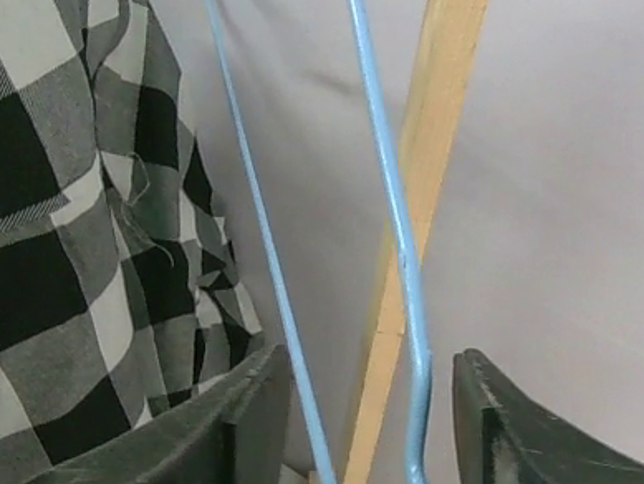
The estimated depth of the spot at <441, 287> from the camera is 39.3 centimeters.
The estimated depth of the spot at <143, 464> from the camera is 7.8 centimeters.
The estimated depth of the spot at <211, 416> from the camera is 9.8 centimeters.
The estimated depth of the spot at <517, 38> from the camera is 30.1 centimeters.
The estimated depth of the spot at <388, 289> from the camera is 23.8 centimeters.
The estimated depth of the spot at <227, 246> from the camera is 47.6 centimeters.
